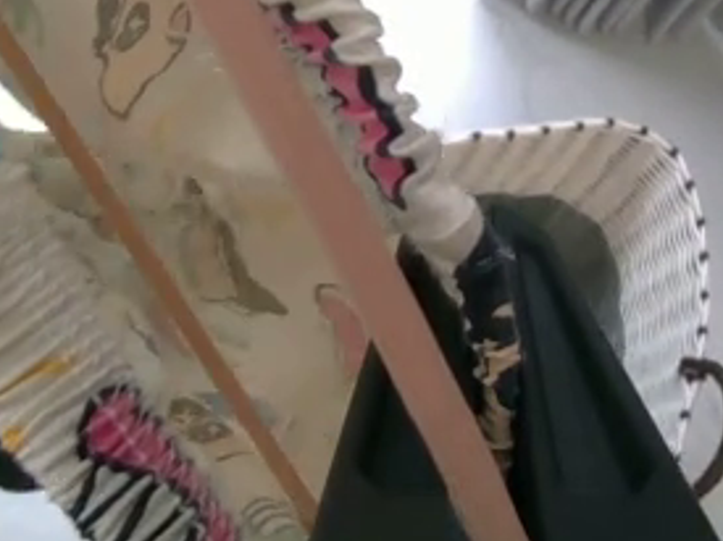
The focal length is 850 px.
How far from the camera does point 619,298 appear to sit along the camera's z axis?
90.9 cm

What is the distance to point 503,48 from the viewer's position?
134.2 centimetres

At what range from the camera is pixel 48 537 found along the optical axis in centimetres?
108.0

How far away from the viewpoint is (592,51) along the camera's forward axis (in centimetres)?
136.8

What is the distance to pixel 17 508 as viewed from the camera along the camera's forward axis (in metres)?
1.08
